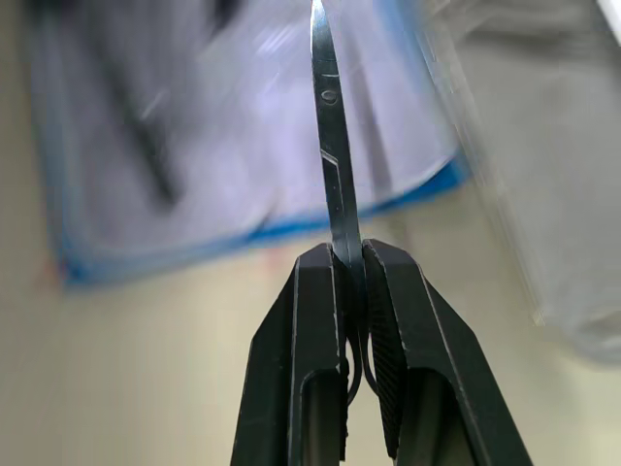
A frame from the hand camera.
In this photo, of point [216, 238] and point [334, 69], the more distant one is point [216, 238].
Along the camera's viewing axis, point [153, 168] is 16.9cm out.
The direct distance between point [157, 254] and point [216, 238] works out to 2.6cm.
